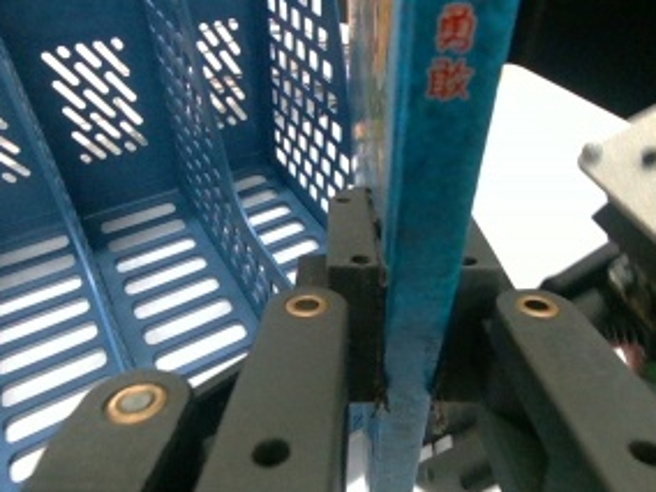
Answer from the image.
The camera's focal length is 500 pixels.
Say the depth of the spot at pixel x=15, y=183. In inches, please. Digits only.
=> 14.3
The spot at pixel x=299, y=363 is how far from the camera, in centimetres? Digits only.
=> 6.5
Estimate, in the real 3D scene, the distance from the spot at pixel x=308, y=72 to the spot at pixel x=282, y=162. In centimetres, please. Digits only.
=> 11.3
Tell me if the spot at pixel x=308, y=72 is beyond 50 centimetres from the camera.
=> nope
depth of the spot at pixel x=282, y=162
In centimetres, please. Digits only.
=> 43.4
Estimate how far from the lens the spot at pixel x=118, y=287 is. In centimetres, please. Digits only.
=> 35.9
